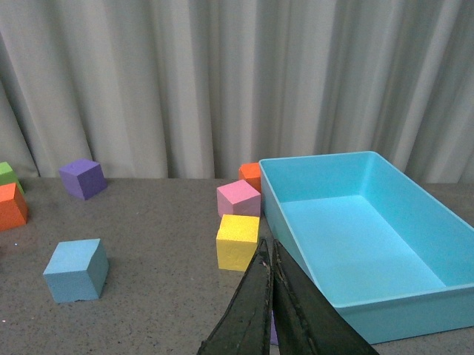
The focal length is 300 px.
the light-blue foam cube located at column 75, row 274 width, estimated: 3in
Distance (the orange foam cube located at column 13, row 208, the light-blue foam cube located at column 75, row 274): 10in
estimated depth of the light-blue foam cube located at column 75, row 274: 15in
